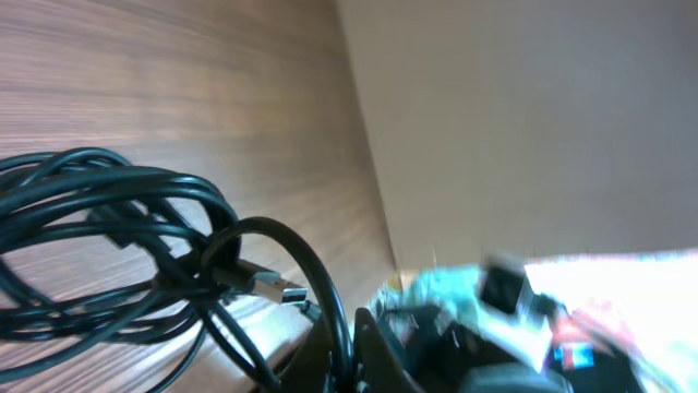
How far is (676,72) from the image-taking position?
0.627 meters

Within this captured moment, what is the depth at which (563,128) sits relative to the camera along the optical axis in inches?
28.34

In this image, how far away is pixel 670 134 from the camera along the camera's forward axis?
2.133 ft

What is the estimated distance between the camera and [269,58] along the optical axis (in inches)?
23.99

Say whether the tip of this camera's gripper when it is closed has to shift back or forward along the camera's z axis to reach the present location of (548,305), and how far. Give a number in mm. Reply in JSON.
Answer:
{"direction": "forward", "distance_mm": 172}

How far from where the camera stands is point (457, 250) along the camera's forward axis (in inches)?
34.34

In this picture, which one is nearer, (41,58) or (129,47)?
(41,58)

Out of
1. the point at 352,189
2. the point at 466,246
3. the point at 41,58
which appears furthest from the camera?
the point at 466,246

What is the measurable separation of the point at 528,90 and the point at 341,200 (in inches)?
17.74

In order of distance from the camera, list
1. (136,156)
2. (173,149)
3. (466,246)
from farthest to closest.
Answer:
(466,246), (173,149), (136,156)

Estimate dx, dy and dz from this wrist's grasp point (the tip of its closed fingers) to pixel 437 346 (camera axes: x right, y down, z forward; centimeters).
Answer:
(7.5, 9.2, 20.2)

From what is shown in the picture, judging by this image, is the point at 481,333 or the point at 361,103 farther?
the point at 361,103

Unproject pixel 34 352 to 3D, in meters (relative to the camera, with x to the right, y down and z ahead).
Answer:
(-0.261, 0.128, 0.291)

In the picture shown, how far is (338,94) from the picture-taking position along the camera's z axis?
2.641ft

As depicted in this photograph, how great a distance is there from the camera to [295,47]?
0.680 m

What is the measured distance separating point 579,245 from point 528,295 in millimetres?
608

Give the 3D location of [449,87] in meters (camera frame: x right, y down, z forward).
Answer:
(0.225, -0.247, 0.794)

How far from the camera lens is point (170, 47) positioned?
17.45 inches

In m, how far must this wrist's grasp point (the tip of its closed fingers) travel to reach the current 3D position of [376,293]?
0.763

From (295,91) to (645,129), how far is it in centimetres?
66.7

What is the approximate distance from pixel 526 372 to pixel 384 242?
684 millimetres

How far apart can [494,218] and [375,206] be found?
11.05 inches

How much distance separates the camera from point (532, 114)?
737mm

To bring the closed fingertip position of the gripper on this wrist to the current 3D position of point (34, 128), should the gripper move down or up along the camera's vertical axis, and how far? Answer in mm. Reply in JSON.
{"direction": "up", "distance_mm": 95}

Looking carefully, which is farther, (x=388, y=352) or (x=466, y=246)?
(x=466, y=246)

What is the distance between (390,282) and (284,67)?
570mm

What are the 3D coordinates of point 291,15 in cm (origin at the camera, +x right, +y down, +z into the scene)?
(-11.2, -35.3, 68.3)
